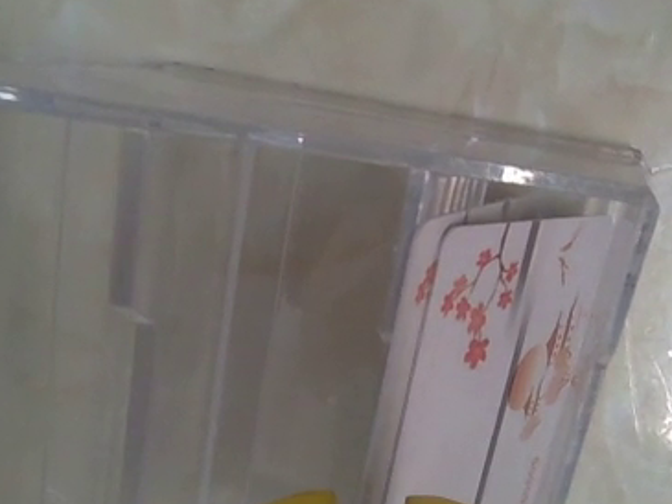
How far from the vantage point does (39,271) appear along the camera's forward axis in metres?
0.145

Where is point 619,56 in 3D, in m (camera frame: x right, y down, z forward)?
(0.053, -0.037, 0.133)

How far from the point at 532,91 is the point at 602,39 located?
16 millimetres

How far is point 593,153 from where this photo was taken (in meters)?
0.138

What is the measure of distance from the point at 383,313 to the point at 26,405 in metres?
0.077

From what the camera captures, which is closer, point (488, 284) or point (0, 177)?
point (488, 284)

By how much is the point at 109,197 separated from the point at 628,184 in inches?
3.96

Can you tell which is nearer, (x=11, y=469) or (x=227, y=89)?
(x=227, y=89)

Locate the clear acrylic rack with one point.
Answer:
(67, 297)

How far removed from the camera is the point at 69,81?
13.5 cm

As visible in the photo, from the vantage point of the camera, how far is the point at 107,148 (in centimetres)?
13.8

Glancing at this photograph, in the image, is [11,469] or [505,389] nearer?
[505,389]

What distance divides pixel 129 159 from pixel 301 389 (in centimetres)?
5.7

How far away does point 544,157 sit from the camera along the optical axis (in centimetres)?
13.7

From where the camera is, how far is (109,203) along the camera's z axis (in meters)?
0.141

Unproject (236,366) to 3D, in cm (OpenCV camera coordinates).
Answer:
(-2.0, 2.4, 14.9)

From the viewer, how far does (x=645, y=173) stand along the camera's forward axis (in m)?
0.139

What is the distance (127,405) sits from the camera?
0.498ft
